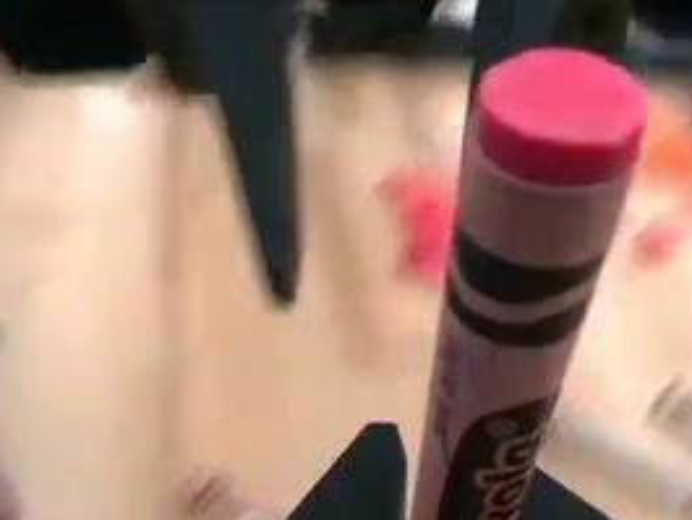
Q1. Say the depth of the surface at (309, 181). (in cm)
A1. Roughly 47.5 cm.

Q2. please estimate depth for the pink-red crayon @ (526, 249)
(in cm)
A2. Roughly 4.9 cm.

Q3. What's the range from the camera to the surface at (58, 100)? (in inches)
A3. Roughly 20.7 in.

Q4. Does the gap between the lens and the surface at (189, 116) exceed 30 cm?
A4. Yes.

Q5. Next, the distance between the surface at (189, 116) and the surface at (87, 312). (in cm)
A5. Roughly 20.2 cm.

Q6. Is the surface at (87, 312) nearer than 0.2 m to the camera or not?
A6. No.

